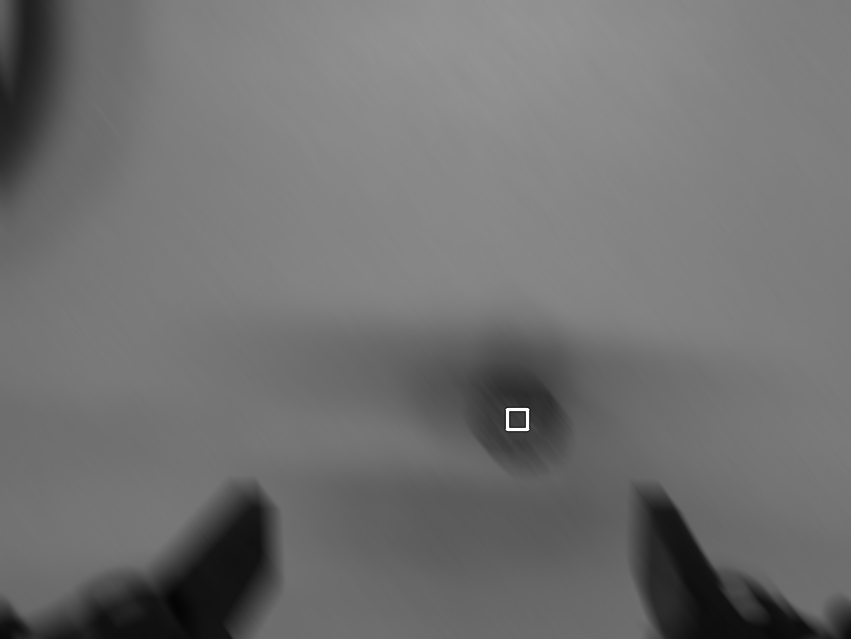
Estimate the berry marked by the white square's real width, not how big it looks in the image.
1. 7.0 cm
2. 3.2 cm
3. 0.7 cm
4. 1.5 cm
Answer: 2
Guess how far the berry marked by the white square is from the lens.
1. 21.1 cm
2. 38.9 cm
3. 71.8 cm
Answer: 1
